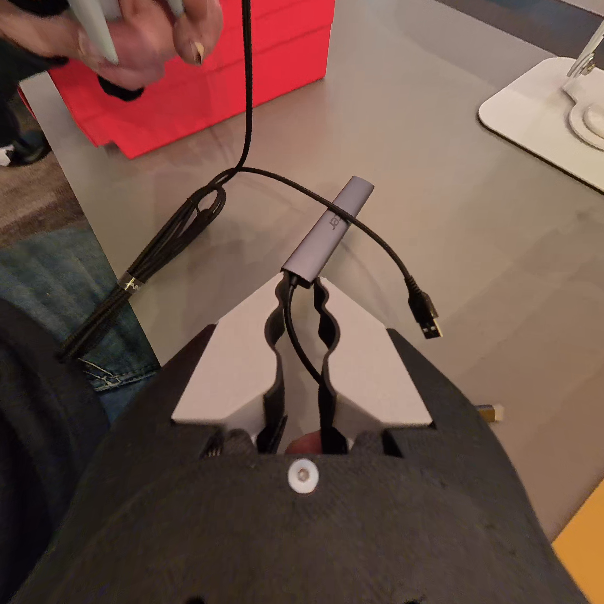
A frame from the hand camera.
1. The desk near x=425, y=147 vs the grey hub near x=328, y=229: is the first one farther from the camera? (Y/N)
Y.
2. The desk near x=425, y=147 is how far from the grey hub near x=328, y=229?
8 inches.
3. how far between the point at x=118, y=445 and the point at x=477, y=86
18 inches.
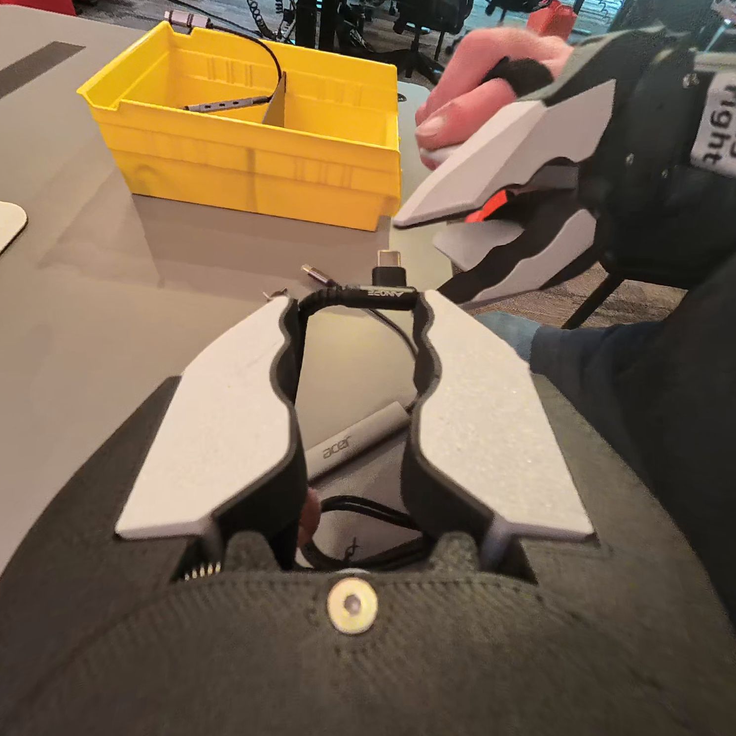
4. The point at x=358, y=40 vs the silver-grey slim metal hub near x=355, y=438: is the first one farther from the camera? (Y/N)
Y.
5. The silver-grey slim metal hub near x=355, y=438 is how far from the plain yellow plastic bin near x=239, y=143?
11 inches.
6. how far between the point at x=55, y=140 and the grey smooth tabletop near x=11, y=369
13 inches.
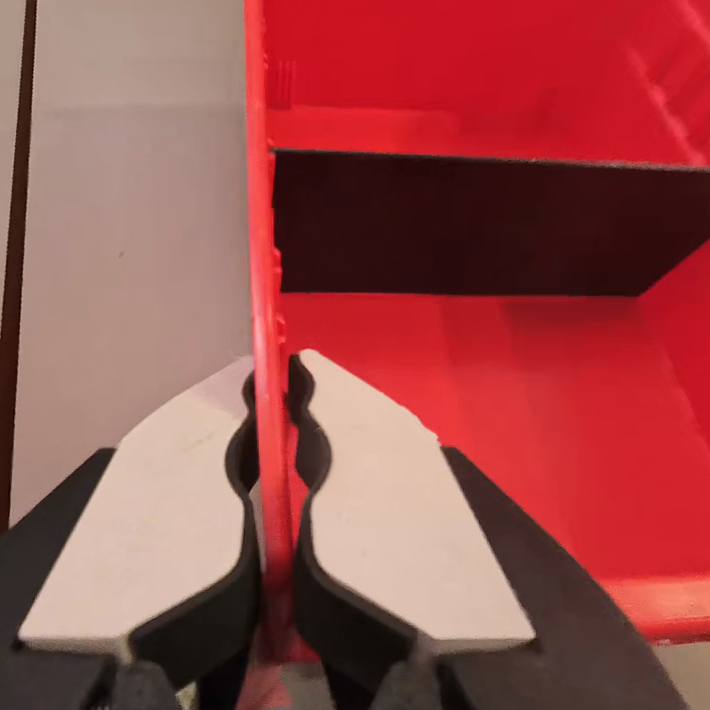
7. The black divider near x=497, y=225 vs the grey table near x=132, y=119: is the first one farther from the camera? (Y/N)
N.
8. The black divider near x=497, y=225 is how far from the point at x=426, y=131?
5 inches.
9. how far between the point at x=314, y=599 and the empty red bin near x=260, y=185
4 inches.
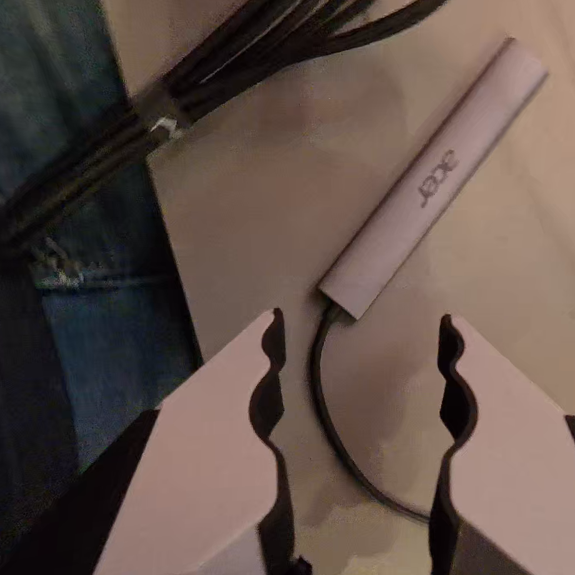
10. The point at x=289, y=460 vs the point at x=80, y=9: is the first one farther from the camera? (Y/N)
N.
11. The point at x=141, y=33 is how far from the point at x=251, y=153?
2 inches.
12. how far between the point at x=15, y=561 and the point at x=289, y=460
5 inches.
